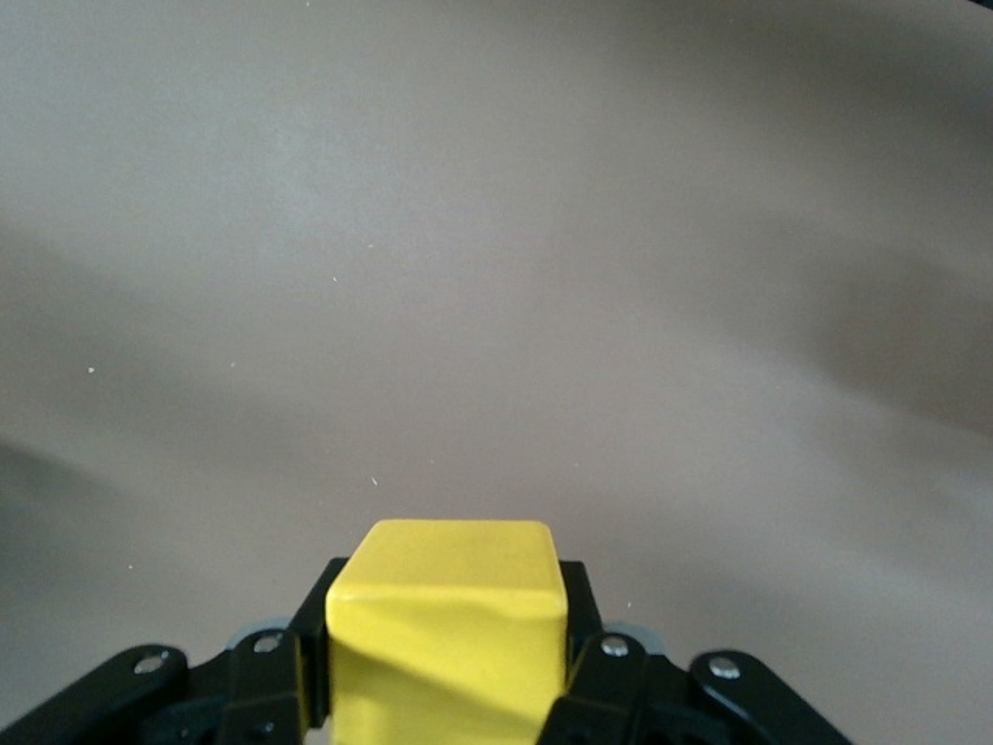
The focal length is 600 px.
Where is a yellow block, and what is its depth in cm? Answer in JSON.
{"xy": [446, 609], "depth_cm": 12.5}
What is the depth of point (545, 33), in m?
0.40
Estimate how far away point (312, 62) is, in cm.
40.8
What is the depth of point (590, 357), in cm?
41.2
